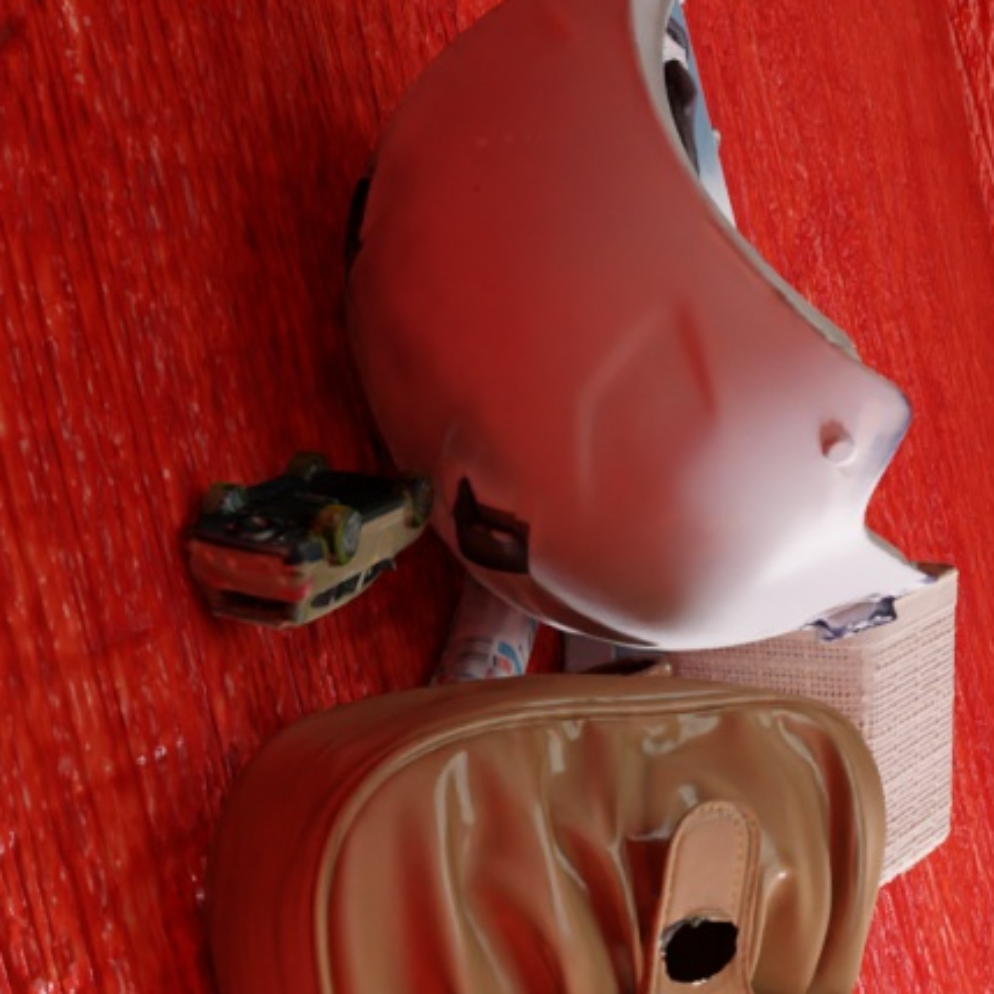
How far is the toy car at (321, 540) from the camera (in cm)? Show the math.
Edge pixels: (192, 578), (429, 495)
Physical span ≈ 7.1 cm
Span in pixels = √((429 − 192)² + (578 − 495)²) = 251 px
Focal length ≈ 2130 px
Distance = focal length × physical span ÷ span in pixels = 2130 × 7.1 ÷ 251 = 60.3 cm
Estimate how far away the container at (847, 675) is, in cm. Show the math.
Edge pixels: (882, 600), (882, 882)
Physical span ≈ 10.7 cm
Span in pixels = 882 − 600 = 282 px
Distance = focal length × physical span ÷ span in pixels = 2130 × 10.7 ÷ 282 = 80.8 cm
